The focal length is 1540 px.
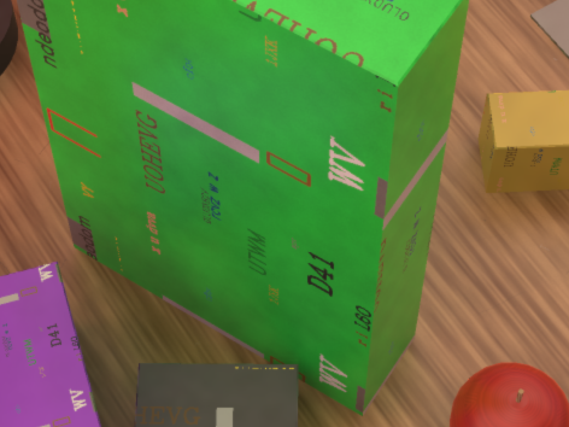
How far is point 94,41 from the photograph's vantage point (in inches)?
25.41

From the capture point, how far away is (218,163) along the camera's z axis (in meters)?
0.665

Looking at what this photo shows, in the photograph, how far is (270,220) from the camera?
0.678 m

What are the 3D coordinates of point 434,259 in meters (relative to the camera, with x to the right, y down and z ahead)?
(0.082, 0.025, 0.836)

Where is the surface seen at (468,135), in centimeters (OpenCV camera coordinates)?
(10.5, -4.5, 87.8)

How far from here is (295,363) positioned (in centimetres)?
78.5

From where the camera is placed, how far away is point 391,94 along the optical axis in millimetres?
547

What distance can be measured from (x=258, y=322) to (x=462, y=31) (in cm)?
24.0

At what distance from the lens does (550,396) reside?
0.738m

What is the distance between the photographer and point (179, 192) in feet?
2.329

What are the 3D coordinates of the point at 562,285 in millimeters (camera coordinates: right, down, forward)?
(150, 39, 827)

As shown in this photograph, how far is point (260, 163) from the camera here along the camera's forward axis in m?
0.643

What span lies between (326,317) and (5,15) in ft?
0.975

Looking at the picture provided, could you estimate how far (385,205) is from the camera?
61.0cm
